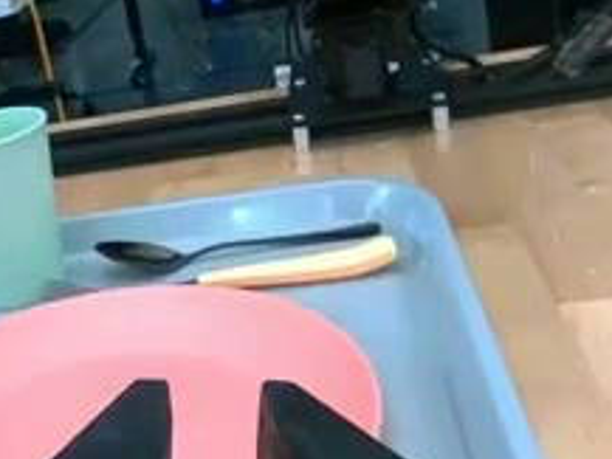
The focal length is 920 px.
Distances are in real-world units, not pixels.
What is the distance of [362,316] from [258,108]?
0.367 metres

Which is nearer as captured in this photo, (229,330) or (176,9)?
(229,330)

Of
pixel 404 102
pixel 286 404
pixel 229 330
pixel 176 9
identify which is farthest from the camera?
pixel 176 9

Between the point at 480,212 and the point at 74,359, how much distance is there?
0.268m

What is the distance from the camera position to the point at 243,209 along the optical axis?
23.75 inches

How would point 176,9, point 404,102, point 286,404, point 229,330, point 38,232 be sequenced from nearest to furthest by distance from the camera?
point 286,404, point 229,330, point 38,232, point 404,102, point 176,9

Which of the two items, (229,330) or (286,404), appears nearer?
(286,404)

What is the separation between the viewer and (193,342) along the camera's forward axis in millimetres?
464

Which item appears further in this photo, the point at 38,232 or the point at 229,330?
the point at 38,232

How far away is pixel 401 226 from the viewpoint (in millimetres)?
570

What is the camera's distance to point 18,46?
2.664 metres

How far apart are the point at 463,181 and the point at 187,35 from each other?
2.940 meters

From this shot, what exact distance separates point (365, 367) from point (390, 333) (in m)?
0.068

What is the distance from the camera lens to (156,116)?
0.848 m

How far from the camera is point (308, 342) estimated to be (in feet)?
1.423

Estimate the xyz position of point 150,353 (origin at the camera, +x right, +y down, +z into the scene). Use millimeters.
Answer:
(-81, 64, 465)

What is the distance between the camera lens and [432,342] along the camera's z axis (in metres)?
0.454

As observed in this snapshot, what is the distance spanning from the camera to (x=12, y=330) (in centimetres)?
47.5

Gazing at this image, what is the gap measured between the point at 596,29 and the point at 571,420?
44.9 cm

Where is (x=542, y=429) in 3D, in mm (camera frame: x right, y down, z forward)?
(92, 80, 384)

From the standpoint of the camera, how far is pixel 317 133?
759 millimetres

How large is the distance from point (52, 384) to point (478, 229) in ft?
0.882

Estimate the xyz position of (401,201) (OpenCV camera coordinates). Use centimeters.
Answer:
(5.5, -1.7, 57.7)
